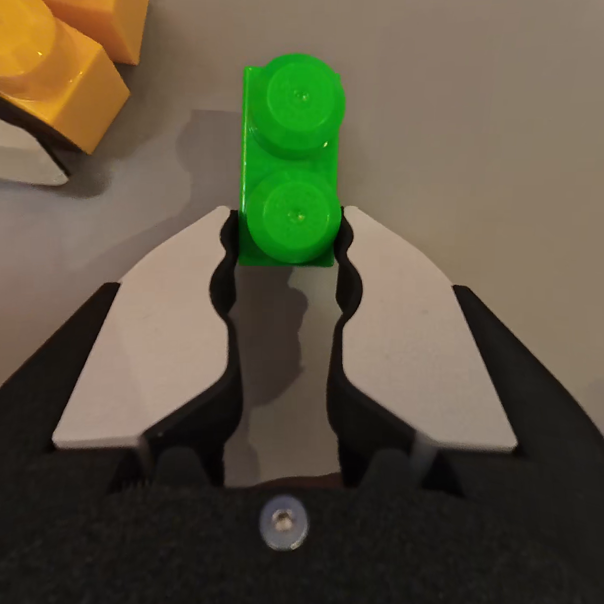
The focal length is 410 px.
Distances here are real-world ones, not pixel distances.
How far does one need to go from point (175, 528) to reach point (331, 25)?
0.631 feet

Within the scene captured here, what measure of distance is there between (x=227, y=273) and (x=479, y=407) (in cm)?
6.1

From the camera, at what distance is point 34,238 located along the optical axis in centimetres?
15.6

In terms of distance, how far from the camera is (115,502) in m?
0.055

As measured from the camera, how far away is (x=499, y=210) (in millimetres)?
189

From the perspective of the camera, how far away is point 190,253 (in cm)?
10.1

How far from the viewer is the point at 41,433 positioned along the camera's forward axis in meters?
0.065

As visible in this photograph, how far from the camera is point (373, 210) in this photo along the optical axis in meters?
0.179

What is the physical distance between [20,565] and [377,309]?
6.7cm

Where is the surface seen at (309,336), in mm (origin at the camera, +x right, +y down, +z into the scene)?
(3, 13, 180)

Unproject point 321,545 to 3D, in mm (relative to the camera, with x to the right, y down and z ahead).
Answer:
(2, 27, 52)

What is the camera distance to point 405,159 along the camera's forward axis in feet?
0.588

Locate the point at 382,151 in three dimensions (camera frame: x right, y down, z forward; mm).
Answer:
(37, -69, 177)

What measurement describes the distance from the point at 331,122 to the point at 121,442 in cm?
9.0

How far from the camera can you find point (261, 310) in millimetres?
175

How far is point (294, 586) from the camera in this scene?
1.94 inches

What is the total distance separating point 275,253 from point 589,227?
171 mm
